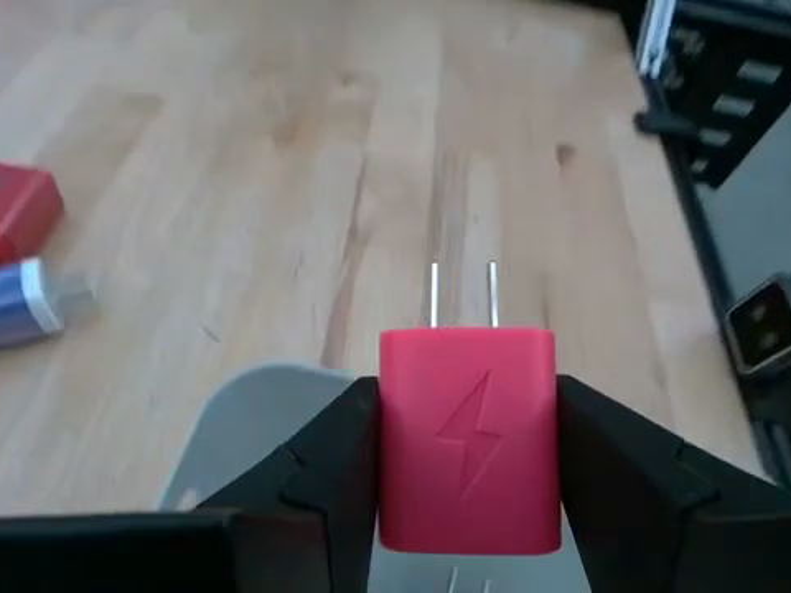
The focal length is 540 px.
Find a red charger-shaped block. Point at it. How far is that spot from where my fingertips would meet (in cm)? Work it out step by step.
Where the fingertips would meet: pixel (460, 396), depth ≈ 11.0 cm
Red charger-shaped block: pixel (467, 384), depth ≈ 9.4 cm
Ahead = object depth − fingertip depth = 9.4 − 11.0 = -1.6 cm
Right of the fingertips ≈ 0.0 cm
Down from the fingertips ≈ -0.5 cm
Straight-line distance = √(ahead² + right² + down²) = √((-1.6)² + 0.0² + (-0.5)²) = 1.7 cm
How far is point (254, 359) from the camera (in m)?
0.26
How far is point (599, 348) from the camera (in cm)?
30.4
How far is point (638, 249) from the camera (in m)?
0.36
